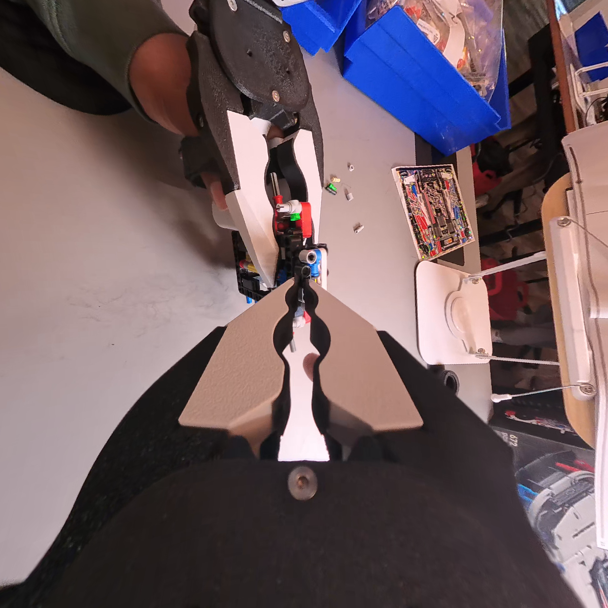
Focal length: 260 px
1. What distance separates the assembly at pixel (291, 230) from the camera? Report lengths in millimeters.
167 mm.
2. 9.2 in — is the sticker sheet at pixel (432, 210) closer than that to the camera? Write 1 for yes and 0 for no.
0
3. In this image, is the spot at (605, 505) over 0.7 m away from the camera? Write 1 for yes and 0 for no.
0
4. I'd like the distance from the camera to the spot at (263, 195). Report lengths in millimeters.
157 mm.
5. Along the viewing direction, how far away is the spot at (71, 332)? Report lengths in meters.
0.19 m.
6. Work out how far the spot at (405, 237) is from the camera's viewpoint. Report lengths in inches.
16 in.
